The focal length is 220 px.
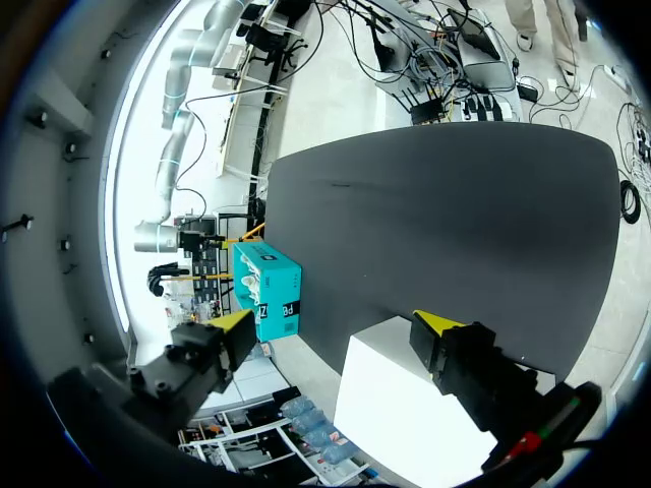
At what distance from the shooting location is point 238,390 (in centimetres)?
231.9

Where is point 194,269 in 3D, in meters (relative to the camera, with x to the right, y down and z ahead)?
(-1.956, 0.470, 2.557)

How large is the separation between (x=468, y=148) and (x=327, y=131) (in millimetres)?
1845

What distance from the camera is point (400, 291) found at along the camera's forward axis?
1.392 ft

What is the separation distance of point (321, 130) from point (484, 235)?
2030 mm

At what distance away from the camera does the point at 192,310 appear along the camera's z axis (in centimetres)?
297.4

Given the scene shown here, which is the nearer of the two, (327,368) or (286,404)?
(327,368)

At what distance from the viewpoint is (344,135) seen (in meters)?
1.712

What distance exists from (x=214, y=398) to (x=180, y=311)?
1589 mm

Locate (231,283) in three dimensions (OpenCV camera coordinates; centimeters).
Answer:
(-168.9, 77.3, 322.8)

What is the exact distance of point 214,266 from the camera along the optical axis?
2746 millimetres

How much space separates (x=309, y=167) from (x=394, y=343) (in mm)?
586

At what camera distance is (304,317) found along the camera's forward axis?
2.410 ft

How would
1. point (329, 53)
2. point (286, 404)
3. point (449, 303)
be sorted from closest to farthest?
point (449, 303) → point (329, 53) → point (286, 404)

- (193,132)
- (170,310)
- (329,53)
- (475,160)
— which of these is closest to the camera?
(475,160)

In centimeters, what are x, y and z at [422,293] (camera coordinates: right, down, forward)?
(17.5, 11.0, 38.2)

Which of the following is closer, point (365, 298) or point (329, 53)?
point (365, 298)

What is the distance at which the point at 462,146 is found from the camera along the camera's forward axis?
1.007 feet

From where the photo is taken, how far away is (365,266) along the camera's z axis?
19.80 inches

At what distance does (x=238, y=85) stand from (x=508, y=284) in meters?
3.413

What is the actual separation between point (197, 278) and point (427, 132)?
117.63 inches

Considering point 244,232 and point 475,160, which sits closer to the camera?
point 475,160

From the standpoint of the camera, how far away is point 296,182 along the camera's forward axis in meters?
0.764
